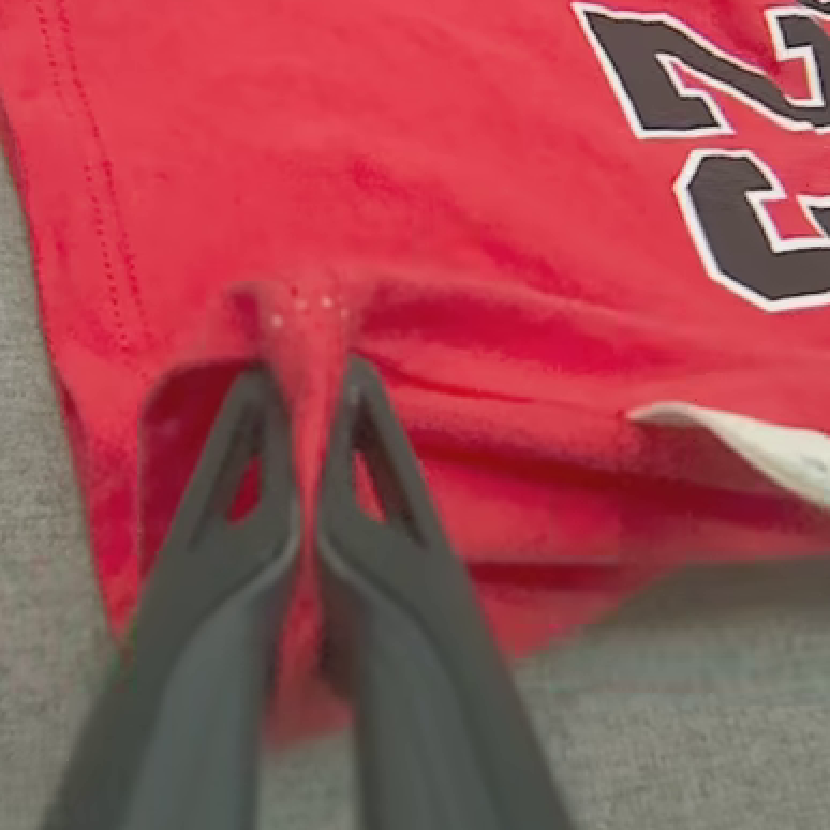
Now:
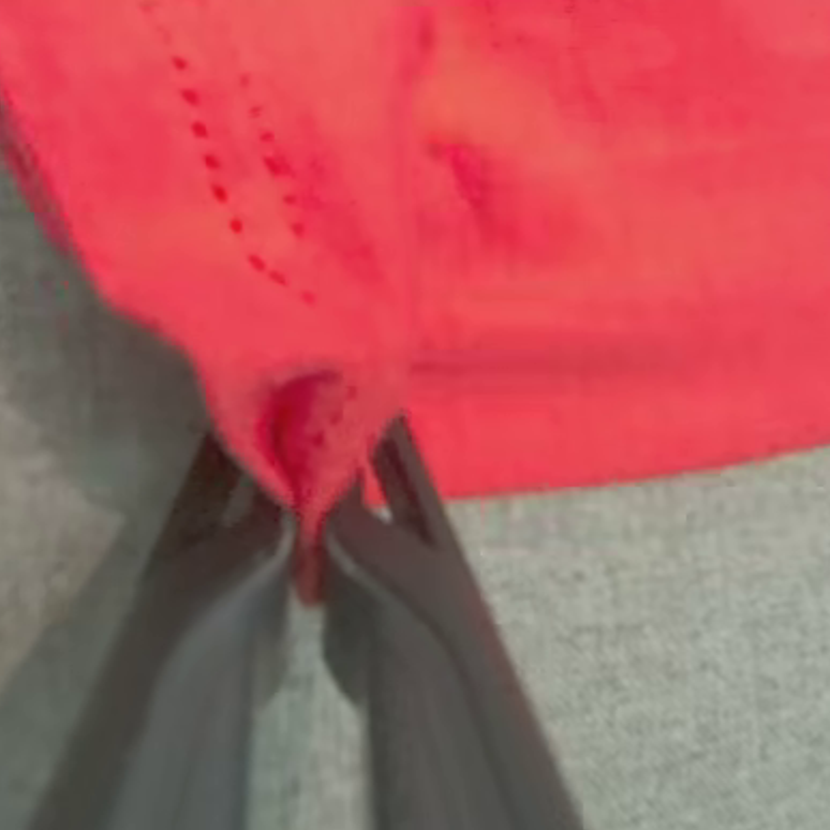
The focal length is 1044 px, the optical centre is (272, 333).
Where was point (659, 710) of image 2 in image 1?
[609, 751]
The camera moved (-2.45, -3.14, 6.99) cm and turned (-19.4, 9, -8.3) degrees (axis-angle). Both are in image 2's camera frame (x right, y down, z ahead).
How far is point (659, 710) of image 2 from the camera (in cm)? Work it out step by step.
Match in image 1: (609, 751)
Lens distortion: small
Without the rotation = (609, 751) rotated by (19.4, -9, 8.3) degrees = (384, 398)
Parallax in y = 398 − 710 = -312 px
Pixels from centre = 398 − 333 = 65 px
Depth = (focal length × move down − pixels from centre × move ahead) / parallax = (1044 × (-3.14) − 65 × 6.99) / (-312) = (-3278.16 − 454.35) / (-312) = -3732.51 / (-312) = 12.0 cm
